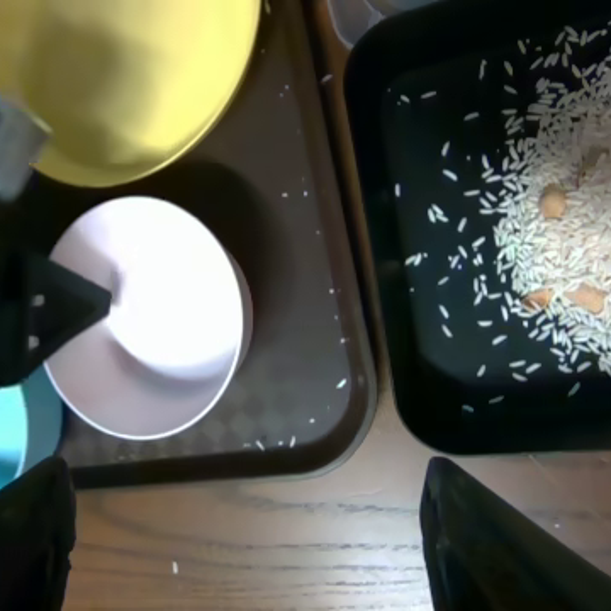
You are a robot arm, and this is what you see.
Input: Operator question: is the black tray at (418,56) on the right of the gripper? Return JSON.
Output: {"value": true}
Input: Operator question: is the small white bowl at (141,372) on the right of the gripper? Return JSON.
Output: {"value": false}
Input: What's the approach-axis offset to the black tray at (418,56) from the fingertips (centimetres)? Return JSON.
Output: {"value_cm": 20.7}
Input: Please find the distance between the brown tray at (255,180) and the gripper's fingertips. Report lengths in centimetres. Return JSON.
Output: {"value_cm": 22.2}
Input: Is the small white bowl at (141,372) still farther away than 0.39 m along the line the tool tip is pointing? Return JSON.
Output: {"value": false}
